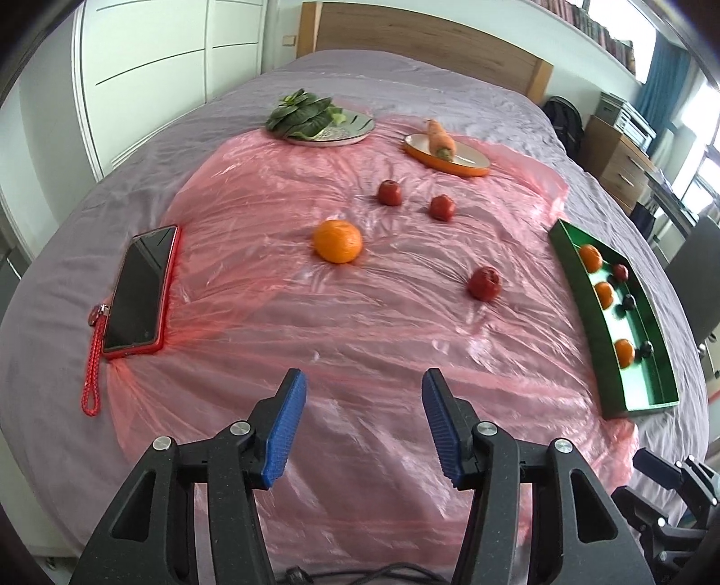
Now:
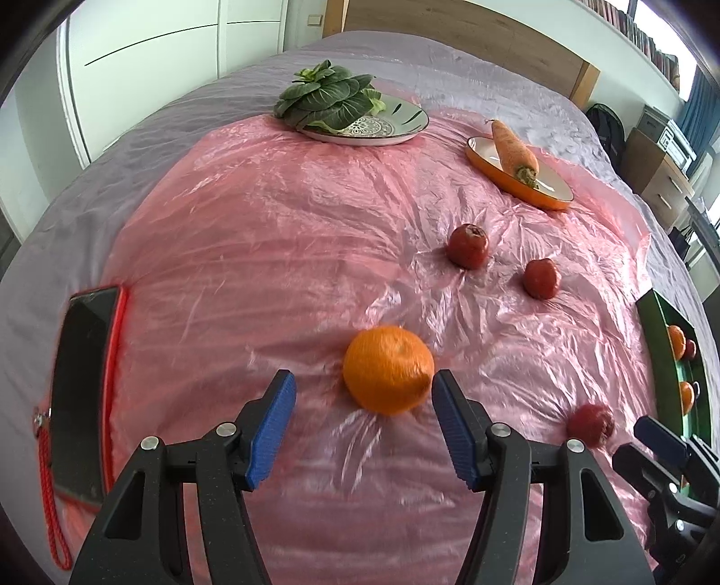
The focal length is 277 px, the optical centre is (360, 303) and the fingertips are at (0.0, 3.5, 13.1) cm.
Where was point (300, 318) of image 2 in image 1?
[292, 223]
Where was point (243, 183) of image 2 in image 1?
[255, 167]
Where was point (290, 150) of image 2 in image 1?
[280, 150]
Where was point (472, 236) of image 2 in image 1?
[388, 185]
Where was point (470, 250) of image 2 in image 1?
[388, 193]
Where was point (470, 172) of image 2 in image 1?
[402, 157]
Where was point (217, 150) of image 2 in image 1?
[235, 150]
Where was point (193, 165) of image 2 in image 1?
[222, 158]
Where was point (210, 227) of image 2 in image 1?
[238, 189]
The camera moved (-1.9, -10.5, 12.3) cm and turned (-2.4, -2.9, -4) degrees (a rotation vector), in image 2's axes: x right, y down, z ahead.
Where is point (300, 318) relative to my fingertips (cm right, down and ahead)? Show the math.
Match in image 1: (292, 223)
Lens distortion: too large to triangulate
Depth ≈ 14.4 cm
Right of the camera = (x - centre x) · depth / focal length = (300 - 360) · 14.4 / 277 = -3.1 cm
Down from the camera = (y - centre y) · depth / focal length = (318 - 303) · 14.4 / 277 = 0.8 cm
Offset = (right, down, depth) - fingertips = (-3.1, 0.8, 14.4) - (0.0, 3.5, 13.1) = (-3.1, -2.7, 1.3) cm
Is that point where the fingertips would close? no
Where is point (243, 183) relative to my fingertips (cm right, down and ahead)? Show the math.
Match in image 1: (255, 167)
Lens distortion: too large to triangulate
Depth ≈ 18.3 cm
Right of the camera ≈ -8.9 cm
Down from the camera ≈ -9.2 cm
Offset = (right, down, depth) - fingertips = (-8.9, -9.2, 18.3) - (0.0, 3.5, 13.1) = (-8.9, -12.7, 5.2) cm
Is that point where the fingertips would close? no
